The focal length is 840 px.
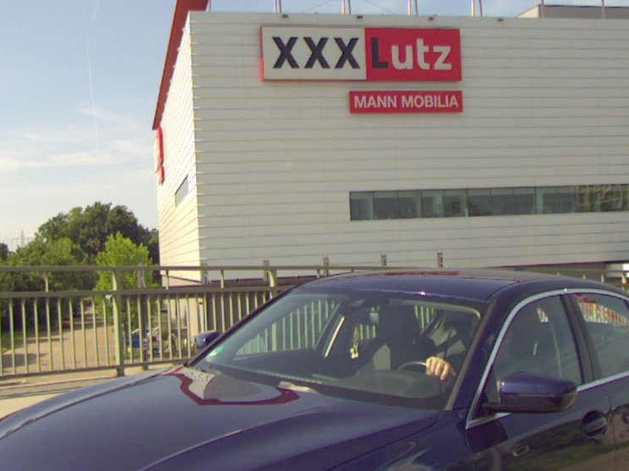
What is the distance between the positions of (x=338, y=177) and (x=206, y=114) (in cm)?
1233

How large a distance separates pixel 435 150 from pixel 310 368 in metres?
71.3

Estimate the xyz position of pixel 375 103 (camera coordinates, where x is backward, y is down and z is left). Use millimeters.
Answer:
(-72743, -10768, -5025)

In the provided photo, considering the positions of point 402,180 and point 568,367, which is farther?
point 402,180

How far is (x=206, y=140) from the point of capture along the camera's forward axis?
2672 inches

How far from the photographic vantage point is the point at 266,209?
69.4 metres

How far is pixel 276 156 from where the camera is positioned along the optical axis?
69.9 metres

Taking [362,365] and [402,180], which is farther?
[402,180]

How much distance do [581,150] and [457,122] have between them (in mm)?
12230

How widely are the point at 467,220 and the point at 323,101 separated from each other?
16216mm

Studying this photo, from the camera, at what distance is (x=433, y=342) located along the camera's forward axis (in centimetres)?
478

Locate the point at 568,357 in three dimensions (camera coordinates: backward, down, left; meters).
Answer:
(-4.12, 0.55, -1.17)

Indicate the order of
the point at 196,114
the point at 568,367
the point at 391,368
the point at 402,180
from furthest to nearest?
the point at 402,180 → the point at 196,114 → the point at 391,368 → the point at 568,367

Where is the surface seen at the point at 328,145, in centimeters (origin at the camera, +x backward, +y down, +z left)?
(-7148, -719, -103)

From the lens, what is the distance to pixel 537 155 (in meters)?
78.2

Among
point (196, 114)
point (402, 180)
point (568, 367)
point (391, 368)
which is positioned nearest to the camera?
point (568, 367)

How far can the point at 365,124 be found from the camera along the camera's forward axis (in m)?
72.7

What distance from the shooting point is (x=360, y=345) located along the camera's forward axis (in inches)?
194

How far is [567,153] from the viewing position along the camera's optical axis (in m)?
79.2

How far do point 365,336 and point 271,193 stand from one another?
213 ft

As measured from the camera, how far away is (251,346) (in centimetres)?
426

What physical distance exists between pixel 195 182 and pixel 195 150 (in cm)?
246

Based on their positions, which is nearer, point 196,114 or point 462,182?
point 196,114
